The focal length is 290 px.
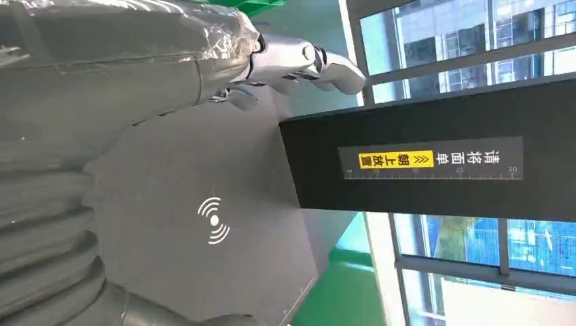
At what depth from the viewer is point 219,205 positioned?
35.4 cm

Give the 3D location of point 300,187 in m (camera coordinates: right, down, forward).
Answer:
(0.013, 0.039, 0.486)

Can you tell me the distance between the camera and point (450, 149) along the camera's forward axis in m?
0.34

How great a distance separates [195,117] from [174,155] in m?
0.05

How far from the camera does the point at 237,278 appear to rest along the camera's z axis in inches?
14.70

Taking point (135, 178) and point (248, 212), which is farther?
point (248, 212)

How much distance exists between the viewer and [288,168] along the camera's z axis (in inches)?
18.92

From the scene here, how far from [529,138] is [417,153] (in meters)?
0.11

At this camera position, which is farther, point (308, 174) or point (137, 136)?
point (308, 174)

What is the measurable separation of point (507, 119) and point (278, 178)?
300 millimetres

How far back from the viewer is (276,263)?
1.453 ft

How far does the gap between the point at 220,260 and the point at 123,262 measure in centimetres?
11.8

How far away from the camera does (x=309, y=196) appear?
18.95 inches

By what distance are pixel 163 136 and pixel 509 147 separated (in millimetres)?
361

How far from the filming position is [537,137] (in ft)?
0.95

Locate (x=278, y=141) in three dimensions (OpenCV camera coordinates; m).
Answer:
(-0.022, -0.036, 0.462)

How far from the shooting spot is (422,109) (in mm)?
341

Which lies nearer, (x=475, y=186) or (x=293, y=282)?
(x=475, y=186)

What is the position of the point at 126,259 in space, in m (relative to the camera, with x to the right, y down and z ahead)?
(-0.149, 0.085, 0.258)

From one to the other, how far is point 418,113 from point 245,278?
0.30 meters

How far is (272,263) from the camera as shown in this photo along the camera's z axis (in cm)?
43.6
